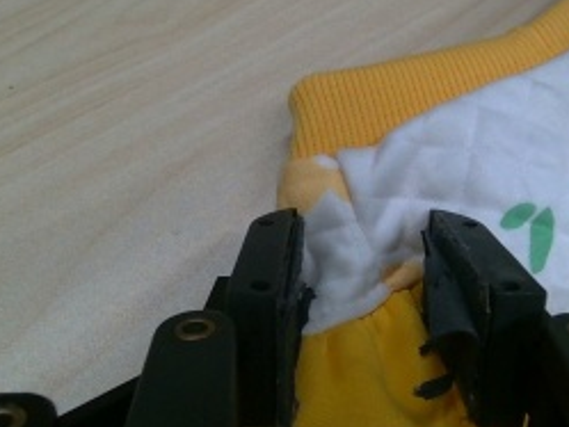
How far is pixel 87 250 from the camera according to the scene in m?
0.117

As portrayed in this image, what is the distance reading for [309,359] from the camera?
84 millimetres

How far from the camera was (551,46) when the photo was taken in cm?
10.6

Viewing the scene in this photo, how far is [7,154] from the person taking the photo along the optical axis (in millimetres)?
128

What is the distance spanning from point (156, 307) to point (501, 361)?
0.073 m

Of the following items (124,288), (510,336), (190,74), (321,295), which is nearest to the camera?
(510,336)

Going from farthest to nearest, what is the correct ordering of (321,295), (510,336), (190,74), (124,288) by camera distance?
(190,74) > (124,288) > (321,295) > (510,336)

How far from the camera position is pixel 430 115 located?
0.096 m

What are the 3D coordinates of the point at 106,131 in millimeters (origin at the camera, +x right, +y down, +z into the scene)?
(-45, -21, 130)

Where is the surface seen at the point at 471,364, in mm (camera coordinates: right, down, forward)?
(27, 22, 70)

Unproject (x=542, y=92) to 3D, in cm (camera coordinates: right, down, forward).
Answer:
(5.1, -2.4, 9.4)

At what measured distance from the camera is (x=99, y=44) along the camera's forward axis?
143mm

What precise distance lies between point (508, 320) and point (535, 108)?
1.87 inches

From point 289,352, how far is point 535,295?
37 millimetres

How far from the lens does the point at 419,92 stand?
0.334 ft

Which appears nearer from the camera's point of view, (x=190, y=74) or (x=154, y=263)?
(x=154, y=263)

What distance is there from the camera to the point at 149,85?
13.7 cm

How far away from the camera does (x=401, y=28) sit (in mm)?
146

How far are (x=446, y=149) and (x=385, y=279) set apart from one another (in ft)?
0.090

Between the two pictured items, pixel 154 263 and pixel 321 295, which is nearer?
pixel 321 295

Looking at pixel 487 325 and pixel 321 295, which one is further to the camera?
pixel 321 295

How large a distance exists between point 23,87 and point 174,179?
50 millimetres
